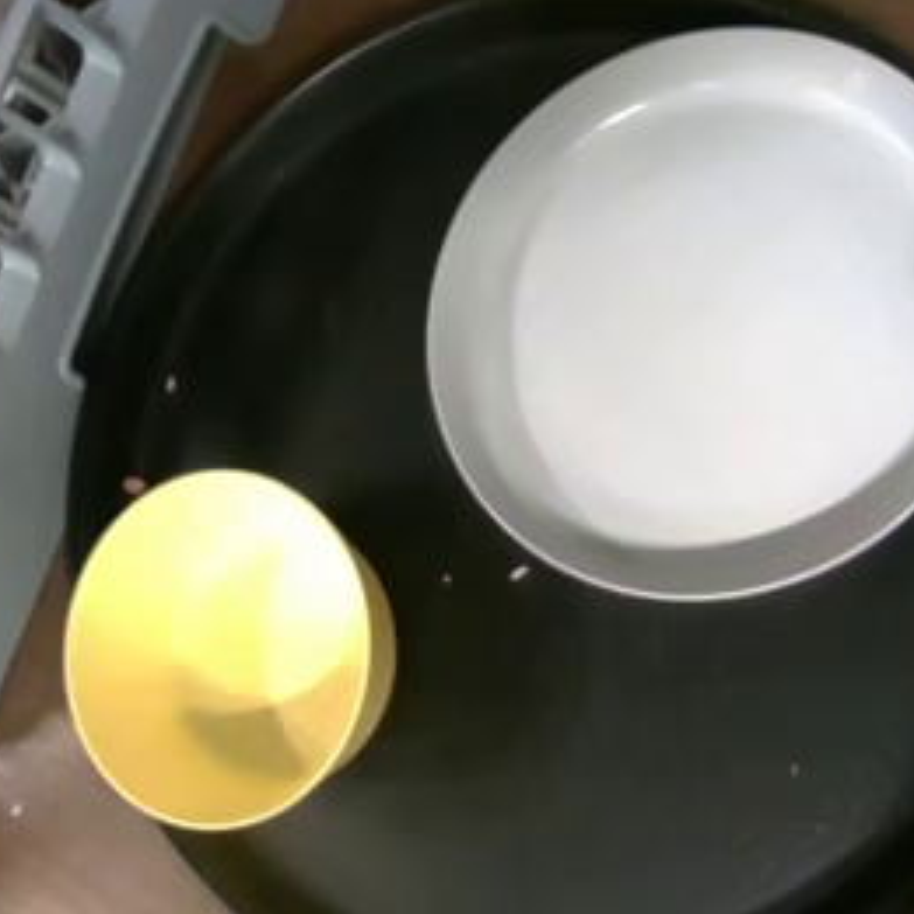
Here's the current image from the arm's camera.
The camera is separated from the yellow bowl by 428mm.
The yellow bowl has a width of 114mm.
